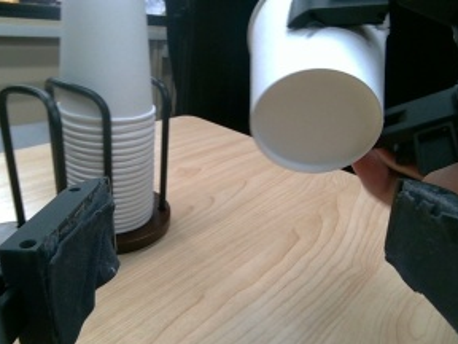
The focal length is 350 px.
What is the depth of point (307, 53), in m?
0.132
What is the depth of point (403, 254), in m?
0.094
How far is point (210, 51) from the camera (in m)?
1.378
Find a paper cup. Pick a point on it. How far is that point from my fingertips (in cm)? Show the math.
Where the fingertips would meet: pixel (245, 214), depth ≈ 11.4 cm
Paper cup: pixel (318, 66), depth ≈ 12.7 cm
Forward = object depth - fingertip depth = 12.7 - 11.4 = 1.3 cm
Right of the fingertips ≈ 2.8 cm
Down from the fingertips ≈ -5.3 cm
Distance = √(forward² + right² + down²) = √(1.3² + 2.8² + (-5.3)²) = 6.1 cm
